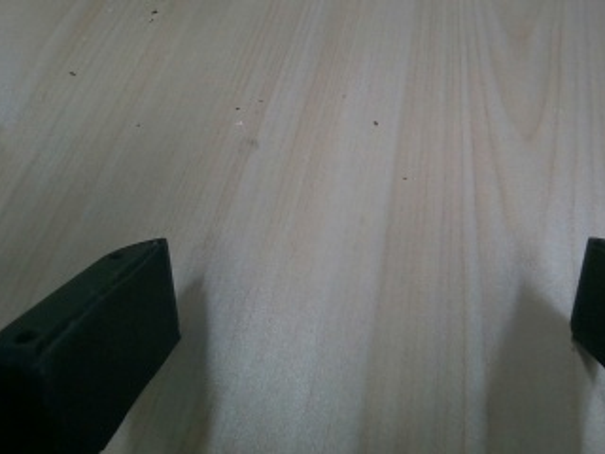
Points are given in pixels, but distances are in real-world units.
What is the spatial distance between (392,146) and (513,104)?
1.65 inches

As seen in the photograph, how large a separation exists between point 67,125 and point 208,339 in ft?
0.269

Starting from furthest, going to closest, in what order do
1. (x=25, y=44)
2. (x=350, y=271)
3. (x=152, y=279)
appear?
1. (x=25, y=44)
2. (x=350, y=271)
3. (x=152, y=279)

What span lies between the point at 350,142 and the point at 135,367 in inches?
3.15

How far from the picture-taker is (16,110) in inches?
5.22

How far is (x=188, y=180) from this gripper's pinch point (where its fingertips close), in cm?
5.4

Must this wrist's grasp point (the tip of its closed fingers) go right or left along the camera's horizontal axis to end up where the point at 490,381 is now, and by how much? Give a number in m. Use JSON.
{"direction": "right", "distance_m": 0.023}

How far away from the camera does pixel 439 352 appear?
91 millimetres

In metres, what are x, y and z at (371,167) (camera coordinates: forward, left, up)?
(0.115, -0.020, 0.017)

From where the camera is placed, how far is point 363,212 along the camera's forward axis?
0.108 m

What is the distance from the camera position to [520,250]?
101mm

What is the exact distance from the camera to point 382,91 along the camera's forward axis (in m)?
0.127

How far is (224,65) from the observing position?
0.447 feet

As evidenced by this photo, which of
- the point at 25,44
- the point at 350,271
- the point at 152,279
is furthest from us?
the point at 25,44

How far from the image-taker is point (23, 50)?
14.5 cm

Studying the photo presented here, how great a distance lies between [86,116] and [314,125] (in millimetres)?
71

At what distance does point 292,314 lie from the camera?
0.319ft

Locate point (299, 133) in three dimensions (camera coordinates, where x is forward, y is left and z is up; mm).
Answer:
(122, 1, 28)

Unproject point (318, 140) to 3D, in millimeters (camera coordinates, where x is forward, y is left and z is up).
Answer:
(120, -5, 25)

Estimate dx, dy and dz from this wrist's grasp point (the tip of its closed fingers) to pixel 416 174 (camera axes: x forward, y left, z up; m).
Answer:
(0.001, -0.013, 0.021)

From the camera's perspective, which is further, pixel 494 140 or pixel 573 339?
pixel 494 140

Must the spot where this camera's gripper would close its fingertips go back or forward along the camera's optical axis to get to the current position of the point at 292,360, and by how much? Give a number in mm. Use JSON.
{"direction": "back", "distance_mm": 19}

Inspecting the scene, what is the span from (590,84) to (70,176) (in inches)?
6.33

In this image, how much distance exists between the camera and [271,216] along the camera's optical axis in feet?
0.360

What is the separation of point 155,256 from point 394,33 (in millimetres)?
112

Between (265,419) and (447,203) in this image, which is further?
(447,203)

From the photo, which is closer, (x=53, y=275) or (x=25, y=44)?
(x=53, y=275)
